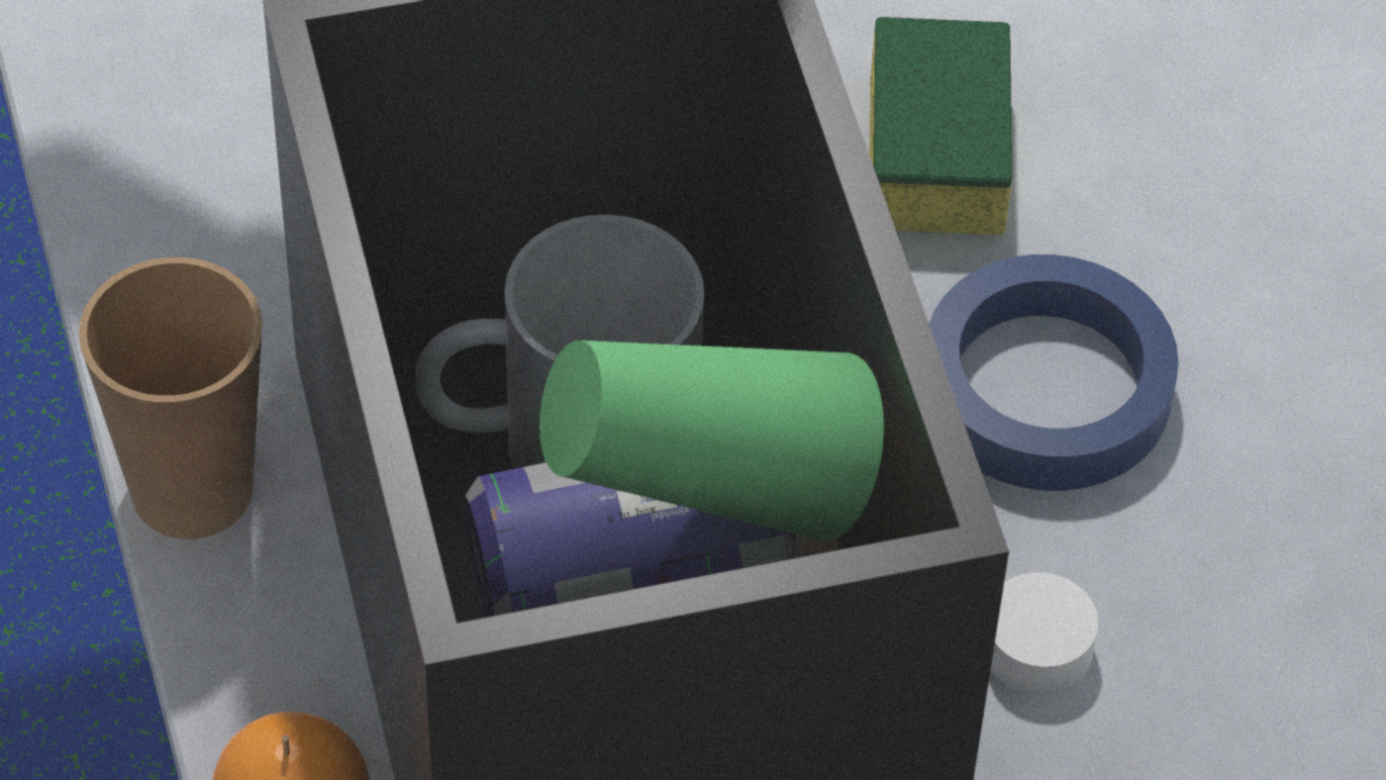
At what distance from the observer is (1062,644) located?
155.7 cm

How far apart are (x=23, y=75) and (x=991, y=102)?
1.387 feet

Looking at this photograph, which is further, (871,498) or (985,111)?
(985,111)

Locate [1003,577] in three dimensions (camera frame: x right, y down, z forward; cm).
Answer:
(10.5, 6.4, 135.3)

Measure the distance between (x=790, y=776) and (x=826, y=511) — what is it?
9.8cm

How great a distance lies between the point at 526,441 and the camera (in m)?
1.591

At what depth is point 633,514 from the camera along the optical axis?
4.755 ft

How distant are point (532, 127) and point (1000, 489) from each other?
24.6cm

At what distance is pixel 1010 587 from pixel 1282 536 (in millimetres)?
123

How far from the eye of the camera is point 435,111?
153.5 centimetres

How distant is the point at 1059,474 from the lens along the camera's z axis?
1.617 metres

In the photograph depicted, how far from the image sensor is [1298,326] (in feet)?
5.511

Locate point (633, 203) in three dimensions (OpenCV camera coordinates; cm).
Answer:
(-2.4, -7.5, 160.9)

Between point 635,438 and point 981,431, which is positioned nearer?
point 635,438

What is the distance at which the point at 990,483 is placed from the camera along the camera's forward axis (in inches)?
64.07

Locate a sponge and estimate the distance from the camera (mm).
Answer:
(942, 123), 1691 mm

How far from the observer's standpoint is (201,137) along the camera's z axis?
1.727 meters

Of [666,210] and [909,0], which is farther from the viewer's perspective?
[909,0]
